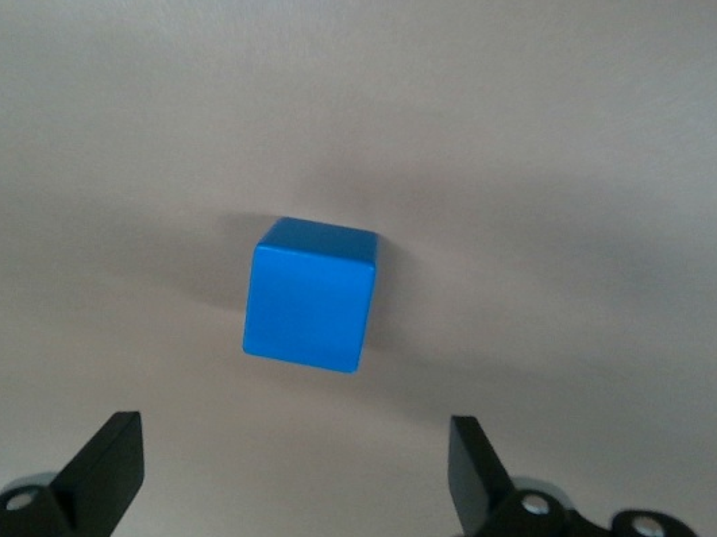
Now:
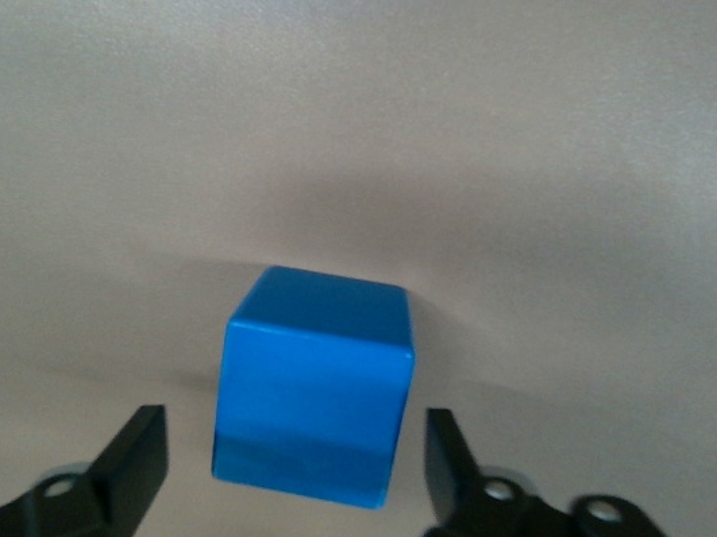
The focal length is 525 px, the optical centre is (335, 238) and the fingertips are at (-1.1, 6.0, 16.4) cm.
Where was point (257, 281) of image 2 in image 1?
[273, 225]
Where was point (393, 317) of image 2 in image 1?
[365, 248]
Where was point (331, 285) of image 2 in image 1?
[325, 229]
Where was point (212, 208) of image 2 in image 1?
[241, 176]
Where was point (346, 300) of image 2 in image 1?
[334, 238]
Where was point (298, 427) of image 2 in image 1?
[300, 316]
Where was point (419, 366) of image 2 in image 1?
[382, 281]
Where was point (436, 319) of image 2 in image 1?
[401, 256]
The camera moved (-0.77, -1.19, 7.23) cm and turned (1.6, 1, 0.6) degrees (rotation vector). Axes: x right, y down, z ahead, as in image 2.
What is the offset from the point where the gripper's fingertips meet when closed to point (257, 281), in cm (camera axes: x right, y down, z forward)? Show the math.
Match in image 1: (273, 225)
Lens distortion: small
Corrected for the turn = (273, 225) rotated by (-1.6, -1, -0.6) degrees = (264, 240)
Shift in y = 240 - 281 = -41 px
Pixels from centre = 240 - 238 = 2 px
Depth = (focal length * move down - pixels from centre * move ahead) / shift = (525 * (-1.19) - 2 * 7.23) / (-41) = (-624.75 - 14.46) / (-41) = -639.21 / (-41) = 15.6 cm
Right of the camera = (x - centre x) * depth / focal length = (257 - 335) * 15.6 / 525 = -2.3 cm
Down from the camera = (y - centre y) * depth / focal length = (281 - 238) * 15.6 / 525 = 1.3 cm
Offset = (right, down, depth) - fingertips = (-2.3, 1.3, 15.6) - (-1.1, 6.0, 16.4) = (-1.2, -4.7, -0.8) cm
Between the fingers? no
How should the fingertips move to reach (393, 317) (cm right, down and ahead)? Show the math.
Match in image 1: (365, 248)
Lens distortion: small
Corrected for the turn = (365, 248) rotated by (-1.6, -1, -0.6) degrees = (356, 262)
Shift in y = 262 - 317 = -55 px
Pixels from centre = 262 - 238 = 24 px
Depth = (focal length * move down - pixels from centre * move ahead) / shift = (525 * (-1.19) - 24 * 7.23) / (-55) = (-624.75 - 173.52) / (-55) = -798.27 / (-55) = 14.5 cm
Right of the camera = (x - centre x) * depth / focal length = (393 - 335) * 14.5 / 525 = 1.6 cm
Down from the camera = (y - centre y) * depth / focal length = (317 - 238) * 14.5 / 525 = 2.2 cm
Offset = (right, down, depth) - fingertips = (1.6, 2.2, 14.5) - (-1.1, 6.0, 16.4) = (2.7, -3.8, -1.9) cm
Between the fingers? no
